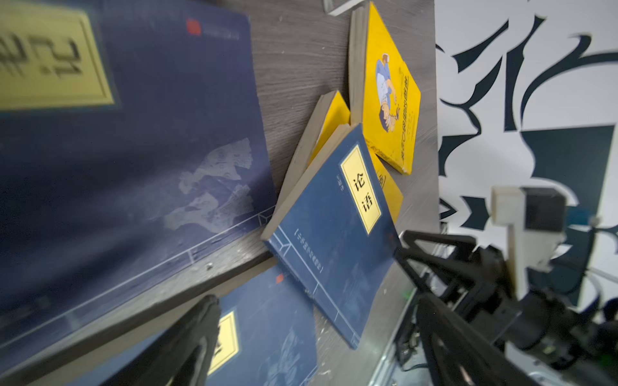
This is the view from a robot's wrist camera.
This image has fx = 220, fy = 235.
Tell me the distance between the camera and the point at 150,298. Use cm. Round it. Answer: About 12 centimeters.
In this photo, does the point at 278,215 lie less than 21 centimeters from the point the shot was taken from? Return a boolean. Answer: True
How far from the camera would you say the point at 382,88 is, in cm? Round it. Answer: About 27 centimeters.
The point at 505,338 is how far from the camera, in cm? Round it. Answer: About 20 centimeters.
